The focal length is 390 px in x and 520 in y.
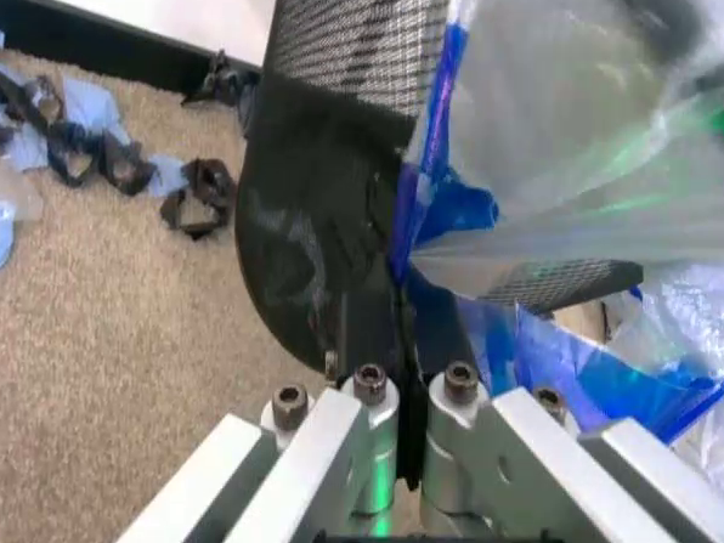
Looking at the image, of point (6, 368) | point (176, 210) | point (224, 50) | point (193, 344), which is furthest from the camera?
point (224, 50)

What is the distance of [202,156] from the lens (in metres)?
0.461

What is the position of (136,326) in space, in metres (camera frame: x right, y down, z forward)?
(-0.190, 0.035, 0.329)

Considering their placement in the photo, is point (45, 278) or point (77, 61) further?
point (77, 61)

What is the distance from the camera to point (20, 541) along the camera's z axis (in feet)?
0.773

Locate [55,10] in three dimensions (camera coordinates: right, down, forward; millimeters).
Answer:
(-306, -195, 388)

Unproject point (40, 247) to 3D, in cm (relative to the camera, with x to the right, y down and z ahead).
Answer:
(-26.3, -1.5, 31.7)

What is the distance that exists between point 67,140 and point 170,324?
0.166m

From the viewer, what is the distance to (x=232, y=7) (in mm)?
459

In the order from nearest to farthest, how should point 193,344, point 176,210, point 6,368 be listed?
point 6,368 < point 193,344 < point 176,210

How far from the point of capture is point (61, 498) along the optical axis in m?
0.254

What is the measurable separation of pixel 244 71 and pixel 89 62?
0.555 ft

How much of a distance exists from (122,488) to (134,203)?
204mm

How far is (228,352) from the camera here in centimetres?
36.1

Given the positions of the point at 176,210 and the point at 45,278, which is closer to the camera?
the point at 45,278

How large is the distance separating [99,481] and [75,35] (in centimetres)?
34.5

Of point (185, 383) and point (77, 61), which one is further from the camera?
point (77, 61)

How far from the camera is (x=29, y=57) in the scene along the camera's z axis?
395 mm

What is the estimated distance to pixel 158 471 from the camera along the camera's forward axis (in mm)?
290

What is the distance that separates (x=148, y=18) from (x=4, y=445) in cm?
34.4

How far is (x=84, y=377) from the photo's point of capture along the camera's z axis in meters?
0.292

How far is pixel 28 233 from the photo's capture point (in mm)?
316

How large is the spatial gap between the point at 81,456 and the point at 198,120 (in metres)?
0.318
